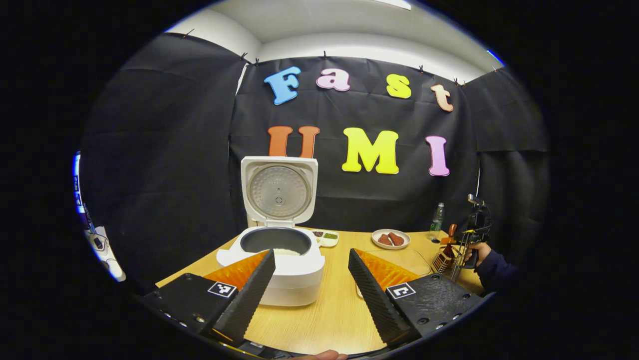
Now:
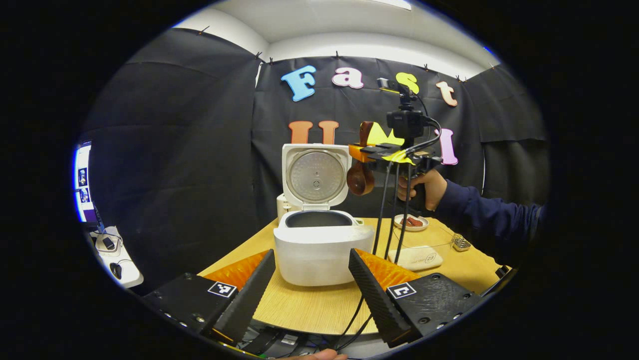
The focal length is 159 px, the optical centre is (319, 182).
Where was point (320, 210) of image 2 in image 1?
[282, 227]
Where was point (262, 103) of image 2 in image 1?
[243, 107]
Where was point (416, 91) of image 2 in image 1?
[408, 94]
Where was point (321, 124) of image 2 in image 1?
[301, 129]
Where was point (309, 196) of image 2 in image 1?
[272, 212]
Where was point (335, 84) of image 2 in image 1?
[319, 87]
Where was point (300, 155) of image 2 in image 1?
[260, 169]
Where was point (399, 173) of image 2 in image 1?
moved
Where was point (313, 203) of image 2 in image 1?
[277, 219]
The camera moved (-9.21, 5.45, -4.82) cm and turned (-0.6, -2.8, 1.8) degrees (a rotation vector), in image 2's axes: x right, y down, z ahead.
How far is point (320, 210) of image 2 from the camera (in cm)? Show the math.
Match in image 1: (282, 227)
Lens distortion: too large to triangulate
Depth by eye ≈ 53.7 cm
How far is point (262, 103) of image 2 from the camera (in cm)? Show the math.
Match in image 1: (243, 107)
Lens distortion: too large to triangulate
Depth by eye ≈ 100.0 cm
